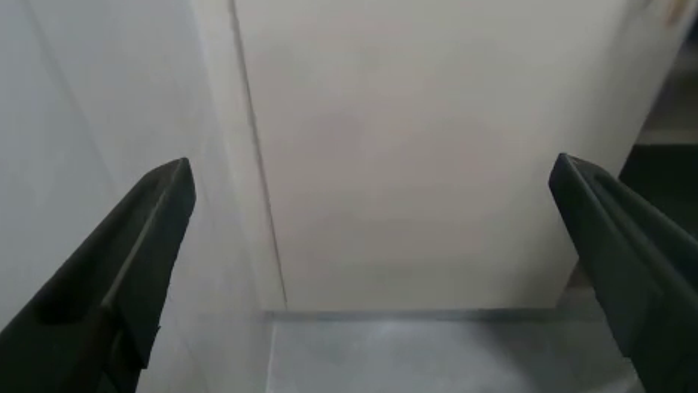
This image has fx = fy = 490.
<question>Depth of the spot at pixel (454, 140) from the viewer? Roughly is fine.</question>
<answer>About 52 centimeters.</answer>
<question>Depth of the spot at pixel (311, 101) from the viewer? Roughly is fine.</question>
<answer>About 49 centimeters.</answer>
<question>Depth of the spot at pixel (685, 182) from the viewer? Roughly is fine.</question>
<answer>About 56 centimeters.</answer>
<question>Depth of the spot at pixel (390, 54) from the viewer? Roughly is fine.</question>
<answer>About 45 centimeters.</answer>
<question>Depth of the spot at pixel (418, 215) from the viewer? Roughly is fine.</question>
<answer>About 61 centimeters.</answer>
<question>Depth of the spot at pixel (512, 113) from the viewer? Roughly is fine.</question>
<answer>About 50 centimeters.</answer>
